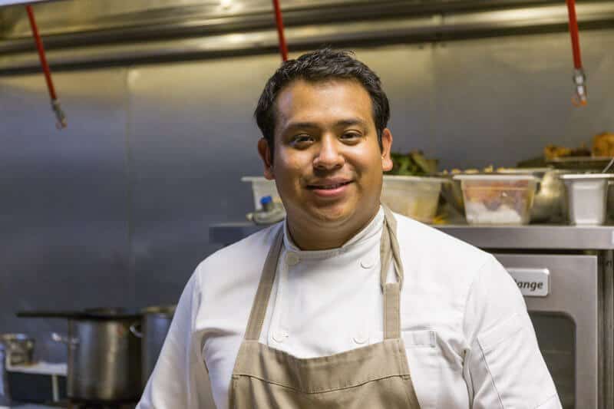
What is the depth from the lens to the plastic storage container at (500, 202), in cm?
219.9
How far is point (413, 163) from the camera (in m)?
2.498
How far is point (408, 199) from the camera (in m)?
2.312
